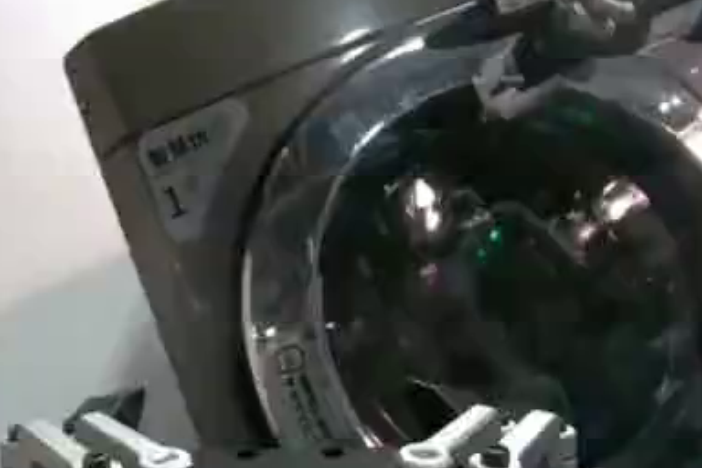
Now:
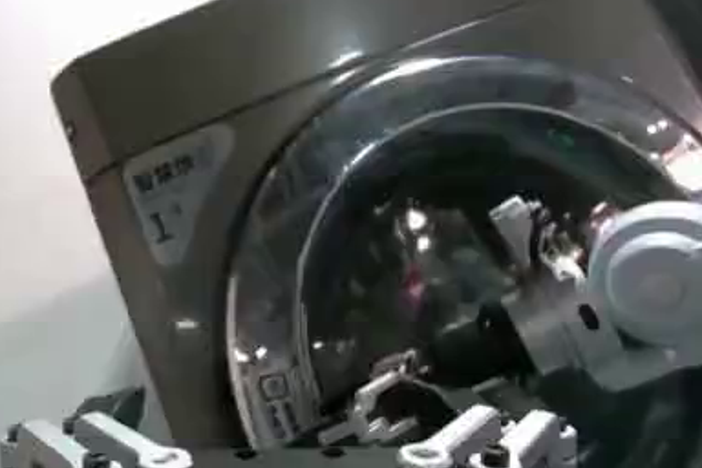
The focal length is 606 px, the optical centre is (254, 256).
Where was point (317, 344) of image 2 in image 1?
[330, 324]
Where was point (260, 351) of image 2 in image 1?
[272, 330]
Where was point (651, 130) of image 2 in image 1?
[670, 105]
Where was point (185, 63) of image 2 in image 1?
[199, 37]
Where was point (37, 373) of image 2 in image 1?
[47, 354]
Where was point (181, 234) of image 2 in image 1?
[196, 210]
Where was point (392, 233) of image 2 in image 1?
[404, 211]
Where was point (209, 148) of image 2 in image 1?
[223, 123]
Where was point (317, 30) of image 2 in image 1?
[329, 2]
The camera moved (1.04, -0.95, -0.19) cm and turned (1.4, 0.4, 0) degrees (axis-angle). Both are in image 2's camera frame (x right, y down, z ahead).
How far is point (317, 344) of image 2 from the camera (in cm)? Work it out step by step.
Match in image 1: (330, 324)
Lens distortion: small
Corrected for the turn = (330, 324) rotated by (-1.4, -0.4, 0) degrees = (326, 339)
Parallax in x = 326 − 317 = 9 px, too small to triangulate
Depth by eye ≈ 57.5 cm
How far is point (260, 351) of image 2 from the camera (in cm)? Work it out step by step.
Match in image 1: (272, 330)
Lens distortion: small
Corrected for the turn = (272, 330) rotated by (-1.4, -0.4, 0) degrees = (268, 345)
Parallax in x = 268 − 260 = 8 px, too small to triangulate
Depth by eye ≈ 55.8 cm
